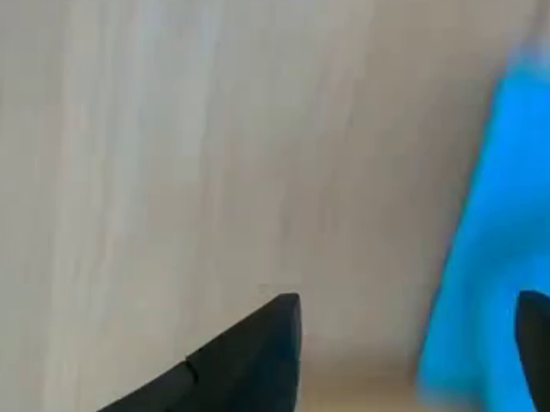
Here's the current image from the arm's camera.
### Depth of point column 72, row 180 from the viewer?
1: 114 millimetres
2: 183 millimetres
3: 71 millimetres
2

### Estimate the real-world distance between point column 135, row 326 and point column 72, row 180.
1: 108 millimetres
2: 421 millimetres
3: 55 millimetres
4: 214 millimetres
3

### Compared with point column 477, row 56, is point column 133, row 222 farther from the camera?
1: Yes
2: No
1

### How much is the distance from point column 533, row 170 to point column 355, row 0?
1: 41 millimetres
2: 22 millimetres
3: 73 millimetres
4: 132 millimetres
3

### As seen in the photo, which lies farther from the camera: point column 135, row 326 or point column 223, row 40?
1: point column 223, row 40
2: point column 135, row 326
2

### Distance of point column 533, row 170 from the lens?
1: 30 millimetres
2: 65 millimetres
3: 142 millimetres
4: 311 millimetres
3

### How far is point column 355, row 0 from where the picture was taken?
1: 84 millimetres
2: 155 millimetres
2

